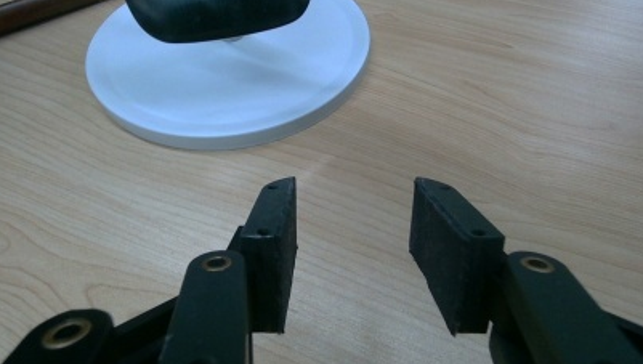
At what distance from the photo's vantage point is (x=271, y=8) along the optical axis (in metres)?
0.19

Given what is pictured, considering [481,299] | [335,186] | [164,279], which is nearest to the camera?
[481,299]

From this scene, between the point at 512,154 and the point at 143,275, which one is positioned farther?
the point at 512,154

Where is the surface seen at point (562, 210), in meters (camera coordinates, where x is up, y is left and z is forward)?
(-0.016, -0.131, 0.188)

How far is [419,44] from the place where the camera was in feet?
0.89

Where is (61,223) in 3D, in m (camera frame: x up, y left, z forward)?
(-0.022, 0.139, 0.187)

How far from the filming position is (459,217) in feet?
0.26

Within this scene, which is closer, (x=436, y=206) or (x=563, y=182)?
(x=436, y=206)

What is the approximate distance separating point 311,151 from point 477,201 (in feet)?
0.32

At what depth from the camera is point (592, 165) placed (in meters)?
0.20

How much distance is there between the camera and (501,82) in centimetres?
24.6

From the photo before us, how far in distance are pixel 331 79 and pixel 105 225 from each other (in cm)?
16.0

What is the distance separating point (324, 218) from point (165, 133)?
109 mm

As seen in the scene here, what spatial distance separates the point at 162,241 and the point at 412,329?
0.13 m

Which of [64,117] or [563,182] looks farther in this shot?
[64,117]

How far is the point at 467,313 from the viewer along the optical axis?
75 mm

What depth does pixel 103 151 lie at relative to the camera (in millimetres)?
215

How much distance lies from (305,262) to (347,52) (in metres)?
0.15

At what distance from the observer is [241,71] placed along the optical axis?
0.789 ft

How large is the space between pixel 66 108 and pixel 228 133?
123 mm

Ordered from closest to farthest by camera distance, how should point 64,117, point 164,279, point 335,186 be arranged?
point 164,279 < point 335,186 < point 64,117

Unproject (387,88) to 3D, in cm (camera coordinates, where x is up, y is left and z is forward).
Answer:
(6.5, -4.6, 24.3)

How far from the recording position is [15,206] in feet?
0.63
